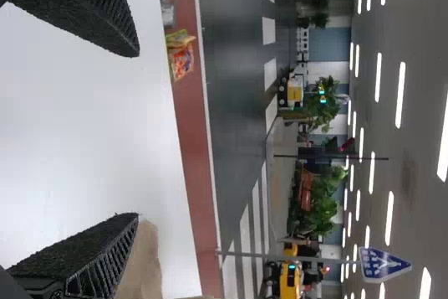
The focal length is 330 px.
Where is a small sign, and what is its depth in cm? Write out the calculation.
Pixel: (379, 266)
Edge pixels: (361, 264), (411, 268)
Size in the image = √((411 - 361)² + (268 - 264)²) = 50 px
Real size ≈ 47.1 cm
Depth = focal length × real size / size in the image = 330 × 47.1 / 50 = 310.9 cm
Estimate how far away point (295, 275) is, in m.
6.872
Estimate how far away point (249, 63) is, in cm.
527.6
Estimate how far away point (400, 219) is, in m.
6.268
